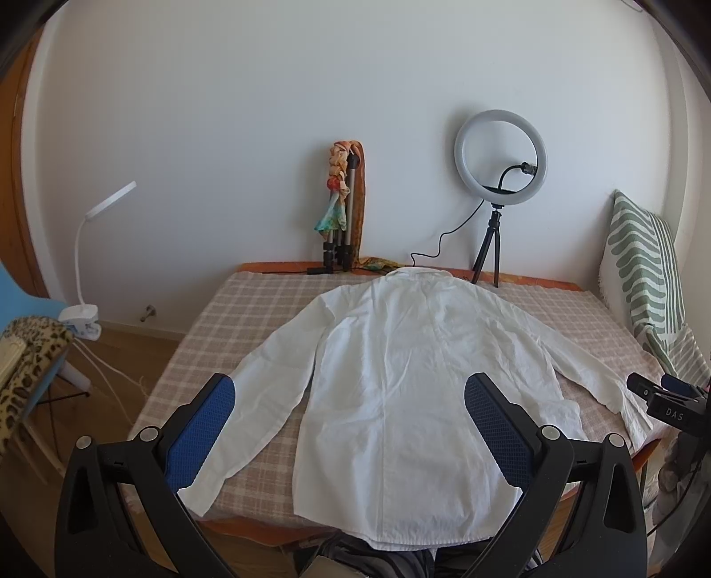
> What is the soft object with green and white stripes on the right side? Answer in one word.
Pillow
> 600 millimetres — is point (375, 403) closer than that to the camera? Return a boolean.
True
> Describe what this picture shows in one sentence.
A white long-sleeved shirt is spread out on a checked cloth against a pale wall, with two black and blue gripper jaws in the foreground and a ring-shaped lamp on a tripod behind.
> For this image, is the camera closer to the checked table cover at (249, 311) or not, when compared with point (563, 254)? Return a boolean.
True
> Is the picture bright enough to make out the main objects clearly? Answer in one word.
Yes
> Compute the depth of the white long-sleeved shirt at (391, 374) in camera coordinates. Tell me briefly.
394 millimetres from the camera.
